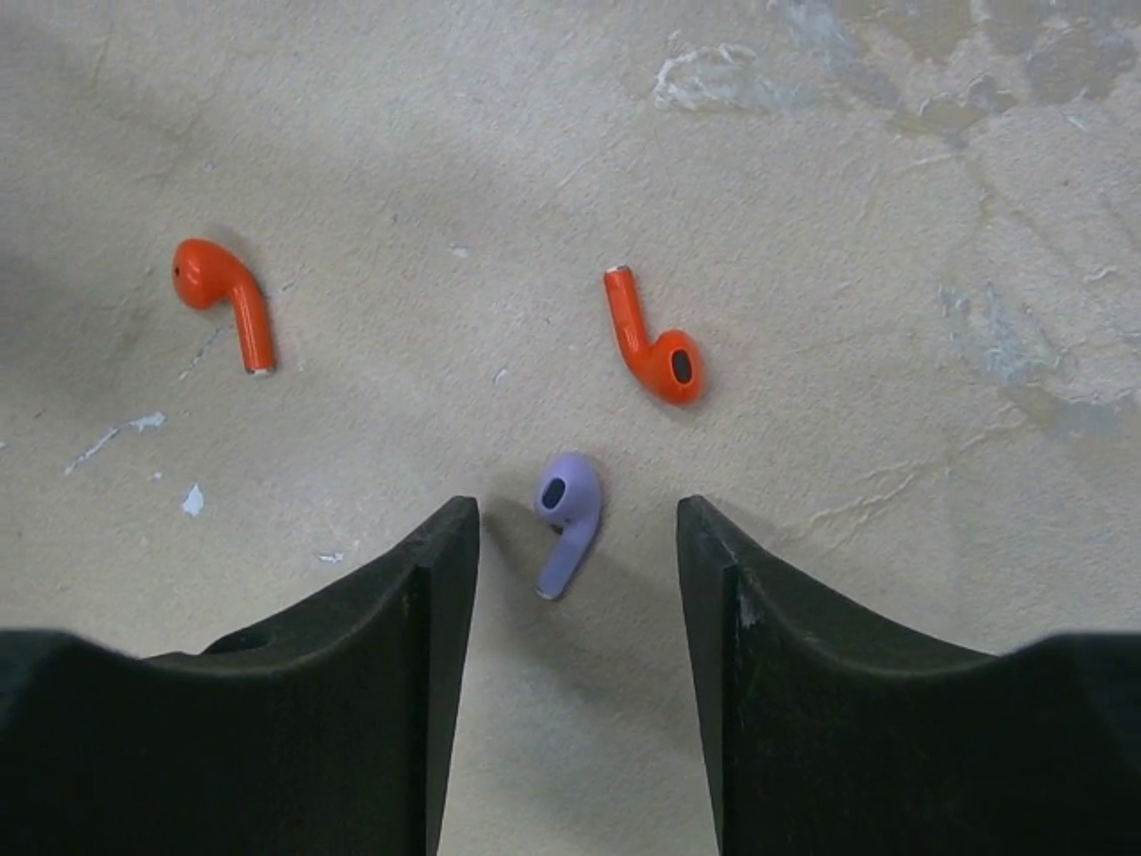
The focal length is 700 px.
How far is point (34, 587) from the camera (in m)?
0.174
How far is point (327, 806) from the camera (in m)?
0.067
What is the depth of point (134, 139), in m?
0.161
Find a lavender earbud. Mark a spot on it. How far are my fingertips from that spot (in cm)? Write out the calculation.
Where the fingertips would meet: pixel (577, 511), depth ≈ 15.0 cm
Lavender earbud: pixel (567, 494), depth ≈ 14.6 cm
Forward = object depth − fingertip depth = 14.6 − 15.0 = -0.4 cm
Right of the fingertips ≈ -0.2 cm
Down from the fingertips ≈ -0.4 cm
Straight-line distance = √(forward² + right² + down²) = √((-0.4)² + (-0.2)² + (-0.4)²) = 0.6 cm
